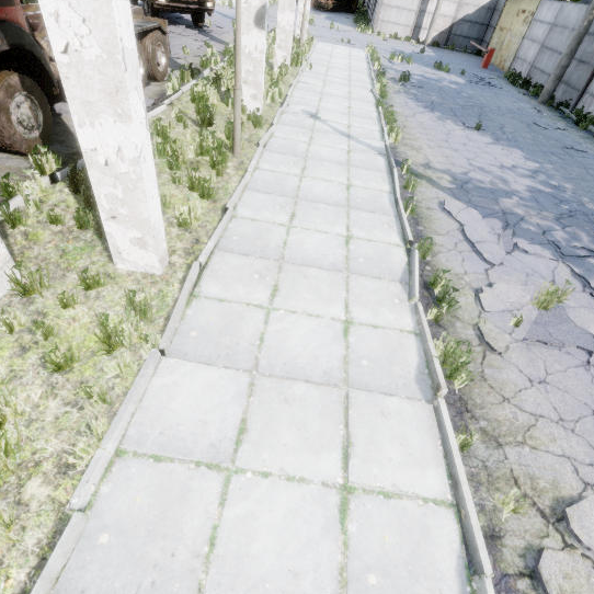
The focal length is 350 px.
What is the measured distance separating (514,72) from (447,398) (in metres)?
25.5

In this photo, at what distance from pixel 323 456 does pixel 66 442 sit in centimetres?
224

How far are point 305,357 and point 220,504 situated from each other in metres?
1.68

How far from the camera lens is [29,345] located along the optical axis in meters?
3.66

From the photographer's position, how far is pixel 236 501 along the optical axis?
2.86m

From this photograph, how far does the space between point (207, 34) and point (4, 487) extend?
834 inches

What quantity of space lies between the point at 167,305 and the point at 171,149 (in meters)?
4.23

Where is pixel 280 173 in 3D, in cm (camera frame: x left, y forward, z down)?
(35, 738, -258)

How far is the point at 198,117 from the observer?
9113 millimetres

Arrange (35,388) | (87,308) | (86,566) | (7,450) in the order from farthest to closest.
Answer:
(87,308), (35,388), (7,450), (86,566)

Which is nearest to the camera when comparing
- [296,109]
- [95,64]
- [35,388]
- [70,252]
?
[95,64]

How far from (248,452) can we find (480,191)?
25.8 ft

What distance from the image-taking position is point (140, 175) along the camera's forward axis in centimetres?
374

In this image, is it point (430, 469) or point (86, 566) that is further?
point (430, 469)

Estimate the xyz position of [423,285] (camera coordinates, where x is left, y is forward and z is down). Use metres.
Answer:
(-1.92, 5.25, -0.17)

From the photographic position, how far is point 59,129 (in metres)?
7.49

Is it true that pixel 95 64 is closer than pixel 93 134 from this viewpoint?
Yes

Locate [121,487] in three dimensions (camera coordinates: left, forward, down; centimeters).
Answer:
(141, 283, 153)

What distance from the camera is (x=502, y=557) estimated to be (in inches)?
110

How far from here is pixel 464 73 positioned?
19.5m

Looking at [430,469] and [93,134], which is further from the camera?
[93,134]

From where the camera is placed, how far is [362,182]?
25.0ft

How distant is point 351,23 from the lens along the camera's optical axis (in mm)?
31688
